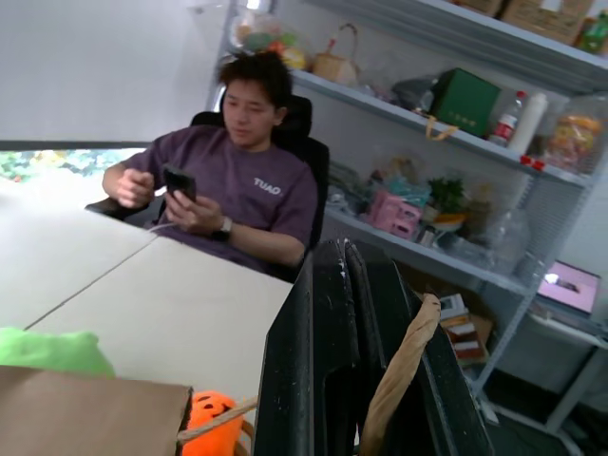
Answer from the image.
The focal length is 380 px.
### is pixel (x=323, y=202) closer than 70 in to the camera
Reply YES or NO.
YES

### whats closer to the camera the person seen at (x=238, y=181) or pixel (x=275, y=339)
Pixel (x=275, y=339)

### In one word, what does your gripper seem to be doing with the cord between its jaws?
Gripping

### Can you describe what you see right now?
A man in a purple T-shirt sits at a white table looking at a phone, with cluttered shelves behind him and a black gripper holding a tan twisted cord in the foreground.

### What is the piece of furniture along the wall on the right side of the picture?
A metal shelving unit

